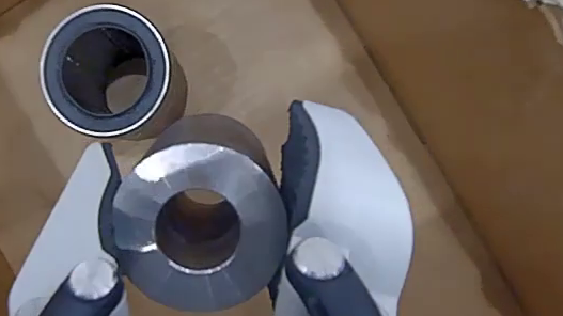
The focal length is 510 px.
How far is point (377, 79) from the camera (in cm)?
25.5
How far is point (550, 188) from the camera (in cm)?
16.4
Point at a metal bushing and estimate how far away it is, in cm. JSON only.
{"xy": [109, 73], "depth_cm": 25.0}
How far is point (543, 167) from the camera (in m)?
0.161
